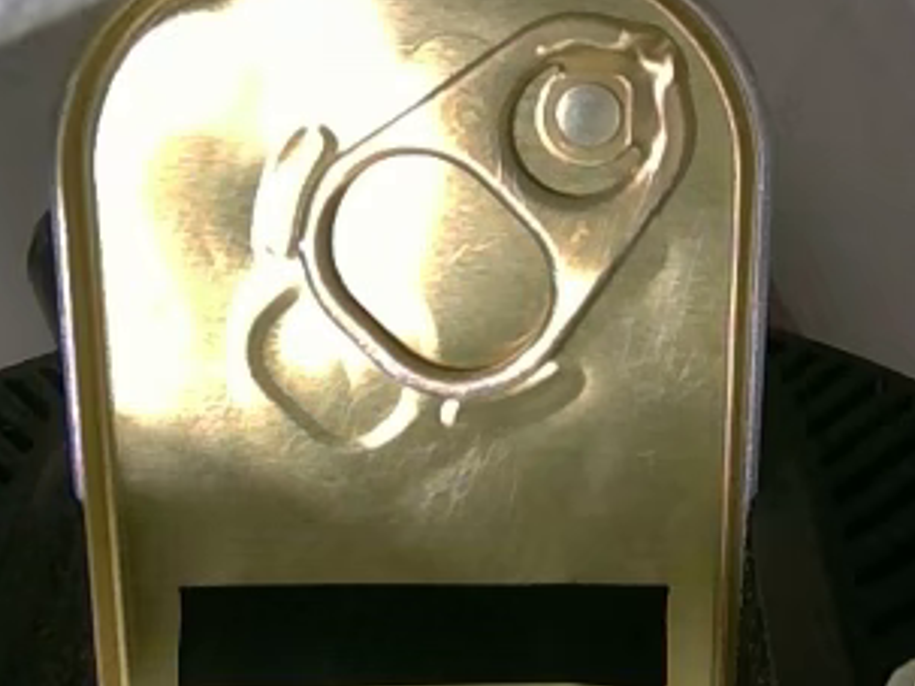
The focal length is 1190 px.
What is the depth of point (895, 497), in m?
0.089
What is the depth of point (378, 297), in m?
0.092
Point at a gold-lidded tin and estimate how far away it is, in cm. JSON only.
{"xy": [412, 207], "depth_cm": 9.1}
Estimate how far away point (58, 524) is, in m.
0.090
